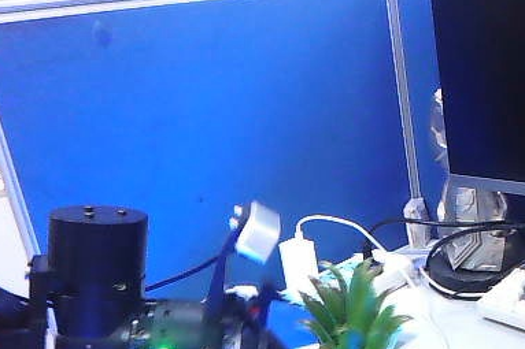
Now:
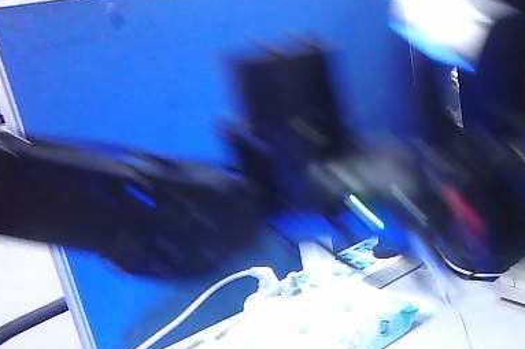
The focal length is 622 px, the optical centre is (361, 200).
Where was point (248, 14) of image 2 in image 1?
[236, 34]
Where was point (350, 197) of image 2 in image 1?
moved
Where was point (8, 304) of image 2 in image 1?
out of view
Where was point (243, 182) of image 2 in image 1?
moved
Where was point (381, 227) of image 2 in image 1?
moved
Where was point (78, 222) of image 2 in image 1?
moved
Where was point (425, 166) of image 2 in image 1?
moved
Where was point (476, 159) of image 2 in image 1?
moved
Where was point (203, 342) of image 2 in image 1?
out of view
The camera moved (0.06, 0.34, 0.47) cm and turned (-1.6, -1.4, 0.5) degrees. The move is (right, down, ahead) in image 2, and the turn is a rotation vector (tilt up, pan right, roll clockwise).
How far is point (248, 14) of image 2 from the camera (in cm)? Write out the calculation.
Match in image 1: (236, 34)
Lens distortion: small
With the camera's turn undone = (236, 34) rotated by (1.6, 1.4, -0.5) degrees = (249, 17)
Parallax in y = 17 − 14 = 3 px, too small to triangulate
Depth ≈ 82.7 cm
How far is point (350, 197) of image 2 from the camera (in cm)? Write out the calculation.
Match in image 1: it moved, so can't triangulate
Depth ≈ 32.1 cm
